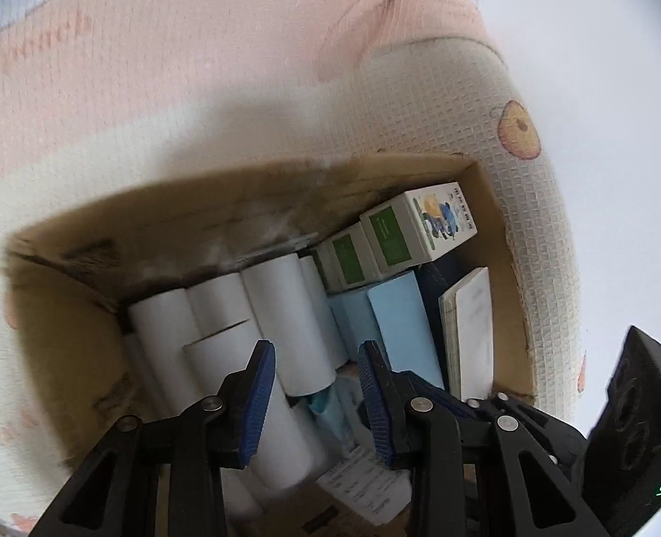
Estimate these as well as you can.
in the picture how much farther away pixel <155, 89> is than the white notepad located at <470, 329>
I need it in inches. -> 1.2 inches
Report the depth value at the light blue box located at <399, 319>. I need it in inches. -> 7.0 inches
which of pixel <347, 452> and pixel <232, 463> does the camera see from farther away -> pixel <347, 452>
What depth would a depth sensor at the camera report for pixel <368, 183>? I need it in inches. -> 6.2 inches
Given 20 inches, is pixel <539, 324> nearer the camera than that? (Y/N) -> Y
